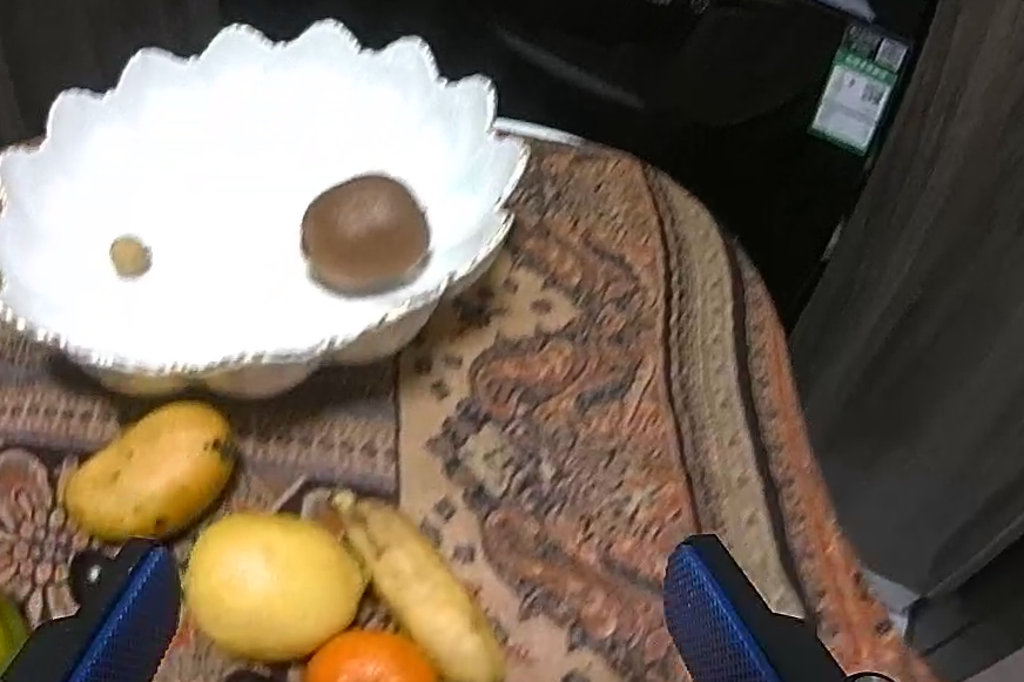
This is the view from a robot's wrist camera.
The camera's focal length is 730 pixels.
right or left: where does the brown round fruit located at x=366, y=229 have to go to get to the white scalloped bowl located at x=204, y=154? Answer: Left
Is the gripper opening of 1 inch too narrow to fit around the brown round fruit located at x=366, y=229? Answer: Yep
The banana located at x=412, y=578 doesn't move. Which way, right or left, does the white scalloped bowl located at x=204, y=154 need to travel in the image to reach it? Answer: Right
